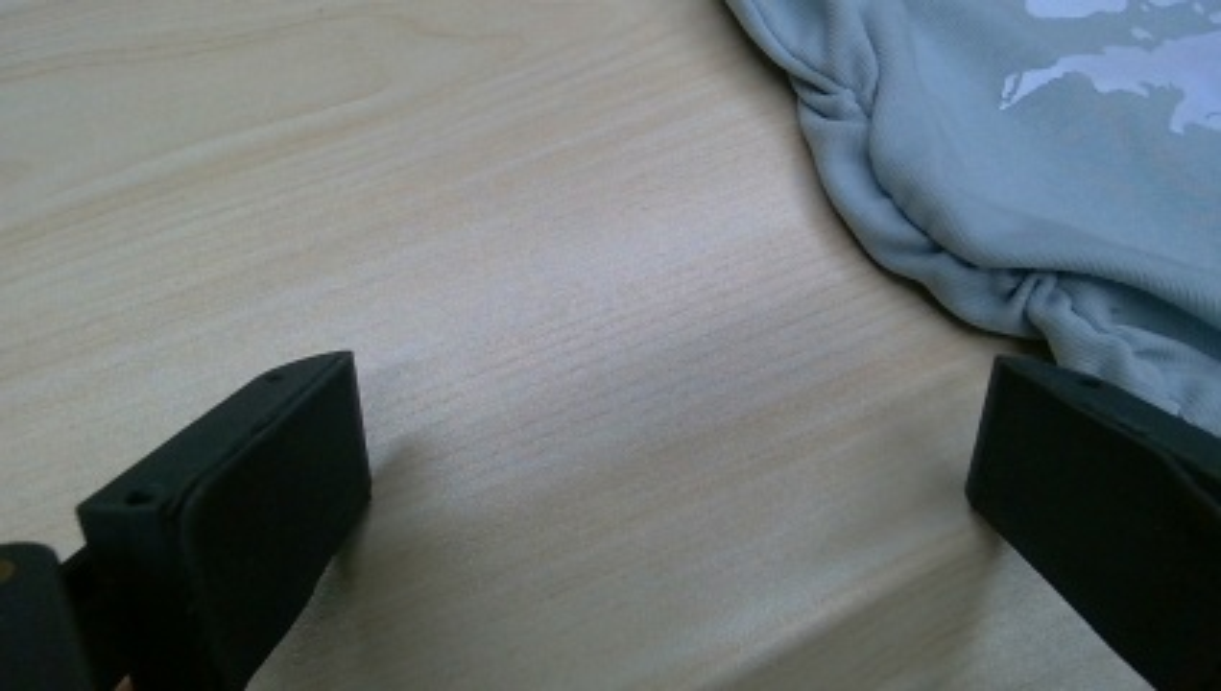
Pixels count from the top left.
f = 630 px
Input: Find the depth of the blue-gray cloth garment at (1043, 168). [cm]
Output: 12.0
